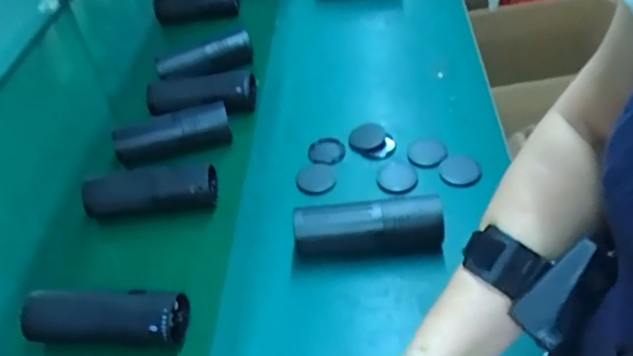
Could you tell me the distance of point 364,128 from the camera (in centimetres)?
78.9

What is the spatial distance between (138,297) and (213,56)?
543mm

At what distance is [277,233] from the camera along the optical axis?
2.436ft

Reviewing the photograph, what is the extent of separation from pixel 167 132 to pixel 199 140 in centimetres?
4.8

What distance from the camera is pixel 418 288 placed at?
1.926ft

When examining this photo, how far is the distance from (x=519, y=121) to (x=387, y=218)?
0.85m

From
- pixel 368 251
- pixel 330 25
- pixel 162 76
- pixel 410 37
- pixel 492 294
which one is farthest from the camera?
pixel 410 37

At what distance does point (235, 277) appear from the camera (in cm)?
71.3

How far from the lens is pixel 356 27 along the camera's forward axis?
3.483 feet

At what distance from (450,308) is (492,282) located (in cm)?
3.2

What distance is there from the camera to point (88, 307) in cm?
57.8

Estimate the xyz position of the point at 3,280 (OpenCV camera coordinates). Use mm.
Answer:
(-1003, 328, 1786)

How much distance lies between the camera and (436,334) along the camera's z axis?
370 millimetres

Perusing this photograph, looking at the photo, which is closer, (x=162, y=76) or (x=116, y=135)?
(x=116, y=135)

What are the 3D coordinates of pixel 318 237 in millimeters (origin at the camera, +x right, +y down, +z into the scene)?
(3, 65, 613)

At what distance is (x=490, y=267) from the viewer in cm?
37.0

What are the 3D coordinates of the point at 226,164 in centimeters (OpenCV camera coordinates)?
(-14.1, -2.2, 87.2)

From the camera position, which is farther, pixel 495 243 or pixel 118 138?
pixel 118 138

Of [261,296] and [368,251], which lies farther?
[261,296]

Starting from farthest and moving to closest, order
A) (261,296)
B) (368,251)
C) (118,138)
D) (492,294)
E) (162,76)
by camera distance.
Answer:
(162,76) > (118,138) > (261,296) > (368,251) > (492,294)

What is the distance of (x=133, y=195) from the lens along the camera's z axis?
0.71m

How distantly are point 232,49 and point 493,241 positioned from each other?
0.72 meters

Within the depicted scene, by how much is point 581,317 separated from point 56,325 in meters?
0.50
